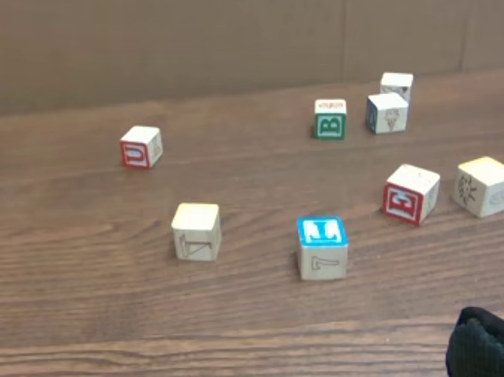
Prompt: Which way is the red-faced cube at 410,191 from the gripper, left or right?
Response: right

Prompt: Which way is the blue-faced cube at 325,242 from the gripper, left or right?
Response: right

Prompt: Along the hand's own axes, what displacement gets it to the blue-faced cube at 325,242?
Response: right 8.6 cm, down 11.1 cm and forward 18.7 cm

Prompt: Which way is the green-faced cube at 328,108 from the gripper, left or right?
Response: right

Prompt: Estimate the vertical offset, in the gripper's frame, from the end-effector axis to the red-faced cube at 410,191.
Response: down 10.1 cm

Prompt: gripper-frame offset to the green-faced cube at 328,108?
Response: right 13.4 cm, down 8.9 cm and forward 38.1 cm

